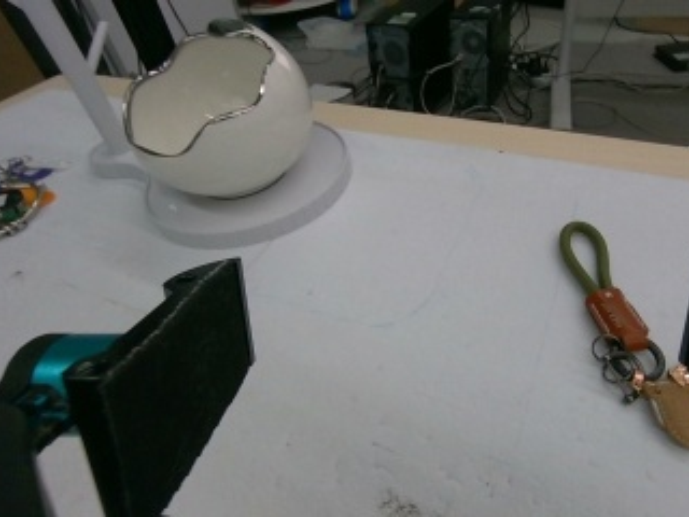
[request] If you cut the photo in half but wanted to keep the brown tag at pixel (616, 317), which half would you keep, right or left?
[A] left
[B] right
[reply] [B]
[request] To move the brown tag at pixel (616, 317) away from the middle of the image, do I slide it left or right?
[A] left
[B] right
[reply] [B]
